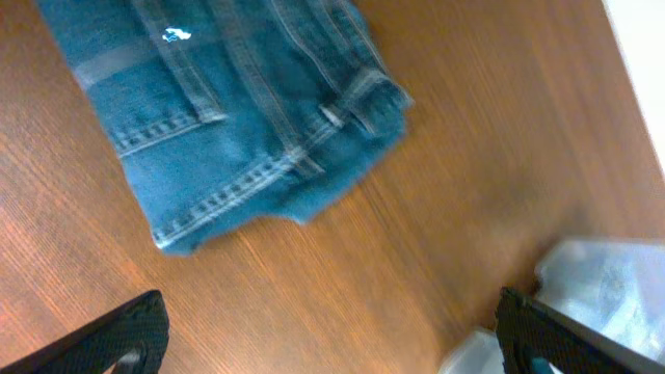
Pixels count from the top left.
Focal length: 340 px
Give the lateral move that would center the gripper on the blue jeans at pixel <239, 114>. In m, please. A rough figure will do.
=> 0.06 m left
what is distance of the blue jeans at pixel <239, 114> to the camera
In m, please. A rough figure will do.
=> 0.21 m
How far do you have to raise or lower the gripper, in its own frame, to point straight at the blue jeans at pixel <239, 114> (m)? A rough figure will do.
=> 0.02 m up
